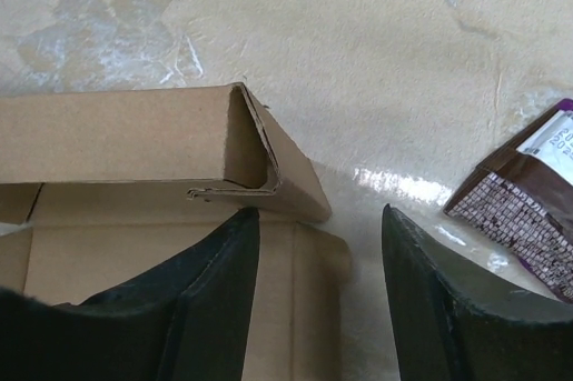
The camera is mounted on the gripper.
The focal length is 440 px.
Q: I need to know whether the brown snack wrapper located at [564, 213] is less than 2 inches from the hand's fingertips. (Y/N)
A: N
